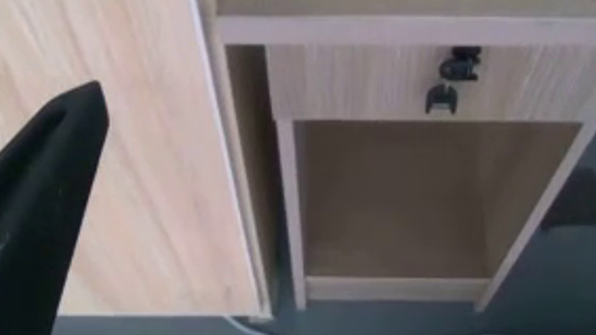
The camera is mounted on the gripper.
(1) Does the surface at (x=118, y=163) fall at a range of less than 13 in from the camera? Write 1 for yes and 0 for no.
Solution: 0
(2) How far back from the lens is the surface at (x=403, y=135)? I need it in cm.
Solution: The surface at (x=403, y=135) sits about 106.0 cm away.
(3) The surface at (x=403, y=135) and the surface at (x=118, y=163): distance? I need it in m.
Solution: They're about 0.548 m apart.
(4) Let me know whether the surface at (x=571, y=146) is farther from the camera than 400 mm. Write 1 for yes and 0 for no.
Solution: 1
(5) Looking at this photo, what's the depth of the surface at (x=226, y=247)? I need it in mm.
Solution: About 774 mm from the camera.
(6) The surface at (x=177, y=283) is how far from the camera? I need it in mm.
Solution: Looks like 878 mm.
